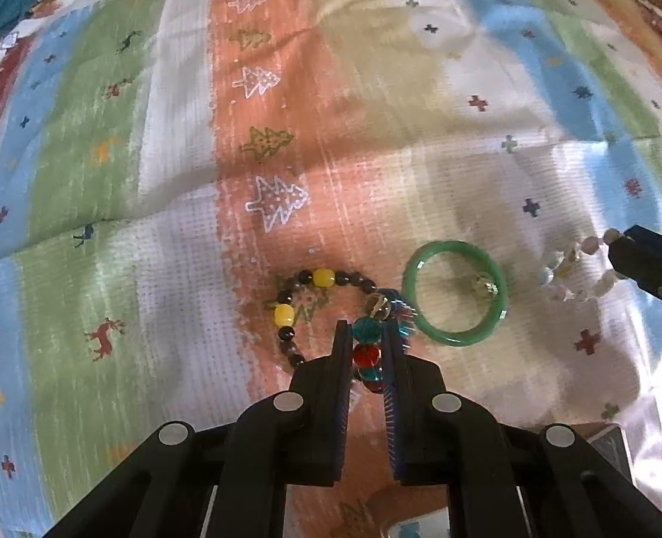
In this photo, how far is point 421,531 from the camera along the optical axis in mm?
183

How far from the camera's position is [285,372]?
22.0 centimetres

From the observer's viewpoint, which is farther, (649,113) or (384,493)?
(649,113)

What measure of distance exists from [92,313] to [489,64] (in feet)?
1.375

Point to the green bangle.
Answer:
(454, 293)

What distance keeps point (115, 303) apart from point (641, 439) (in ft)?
1.314

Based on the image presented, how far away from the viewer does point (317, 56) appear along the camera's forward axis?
30.7 cm

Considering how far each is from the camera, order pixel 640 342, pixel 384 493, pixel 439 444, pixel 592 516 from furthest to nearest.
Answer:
1. pixel 640 342
2. pixel 384 493
3. pixel 439 444
4. pixel 592 516

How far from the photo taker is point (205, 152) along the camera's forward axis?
0.272m

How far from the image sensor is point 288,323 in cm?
22.9

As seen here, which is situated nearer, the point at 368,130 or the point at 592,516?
the point at 592,516

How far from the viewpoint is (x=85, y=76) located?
0.977 feet

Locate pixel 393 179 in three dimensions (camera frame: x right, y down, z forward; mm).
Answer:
(45, -65, 259)

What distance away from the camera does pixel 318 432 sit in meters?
0.076

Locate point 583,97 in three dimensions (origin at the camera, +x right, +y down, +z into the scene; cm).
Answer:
(27.0, -18.4, 29.9)

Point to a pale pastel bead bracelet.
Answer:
(576, 270)

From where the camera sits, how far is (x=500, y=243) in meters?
0.254

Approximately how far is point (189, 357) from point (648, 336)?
359mm

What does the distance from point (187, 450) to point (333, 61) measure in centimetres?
33.2

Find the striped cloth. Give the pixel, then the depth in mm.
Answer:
(179, 147), 271 mm

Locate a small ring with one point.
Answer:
[484,284]
